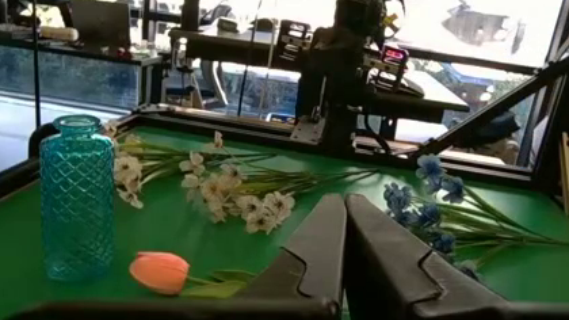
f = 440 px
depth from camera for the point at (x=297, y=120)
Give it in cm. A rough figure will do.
approximately 92 centimeters
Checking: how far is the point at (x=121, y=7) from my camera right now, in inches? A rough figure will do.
approximately 98 inches
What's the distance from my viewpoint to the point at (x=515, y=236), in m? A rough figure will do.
approximately 0.56 meters
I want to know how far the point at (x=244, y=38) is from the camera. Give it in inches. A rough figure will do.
approximately 46 inches
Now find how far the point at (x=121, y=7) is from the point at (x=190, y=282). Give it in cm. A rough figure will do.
approximately 247 centimeters
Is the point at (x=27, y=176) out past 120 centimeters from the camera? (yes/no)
no
